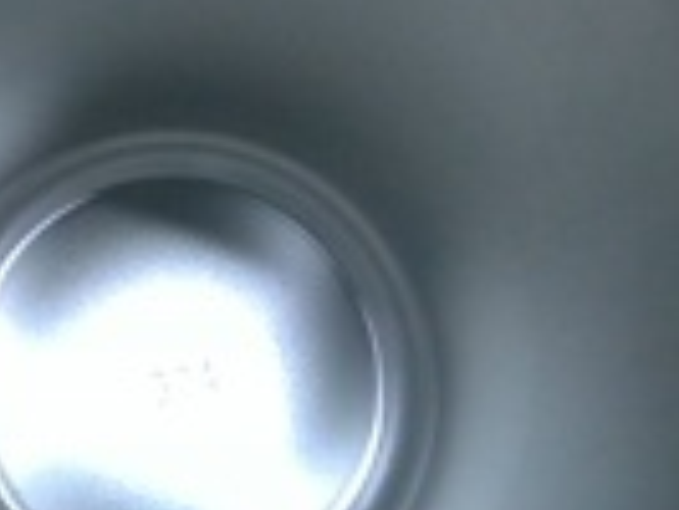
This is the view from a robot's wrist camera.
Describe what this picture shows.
A blurry close-up of a shiny, round, silvery object with a rim and a bright glare in its middle, against a plain grey background.
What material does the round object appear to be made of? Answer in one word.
Metal
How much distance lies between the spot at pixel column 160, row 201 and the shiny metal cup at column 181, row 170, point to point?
Around 0.4 cm
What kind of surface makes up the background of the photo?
A plain, smooth grey surface
